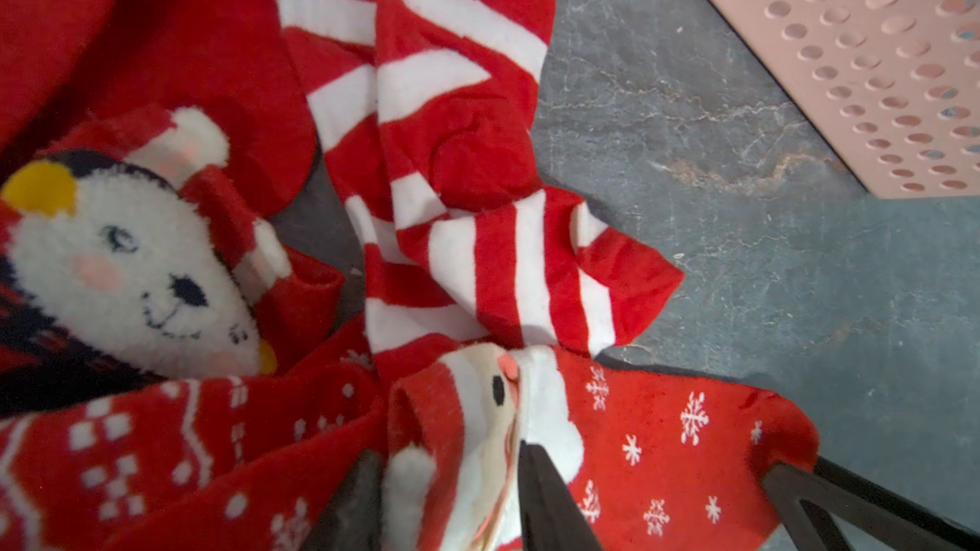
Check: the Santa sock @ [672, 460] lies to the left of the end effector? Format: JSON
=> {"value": false}
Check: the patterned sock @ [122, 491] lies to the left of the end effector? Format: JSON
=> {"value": true}
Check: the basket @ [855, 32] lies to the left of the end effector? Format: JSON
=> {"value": false}
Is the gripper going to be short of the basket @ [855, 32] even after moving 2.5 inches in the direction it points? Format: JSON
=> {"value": true}
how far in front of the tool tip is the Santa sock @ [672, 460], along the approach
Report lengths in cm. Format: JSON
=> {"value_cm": 6.4}
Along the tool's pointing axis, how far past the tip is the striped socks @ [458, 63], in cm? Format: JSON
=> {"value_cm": 7.6}
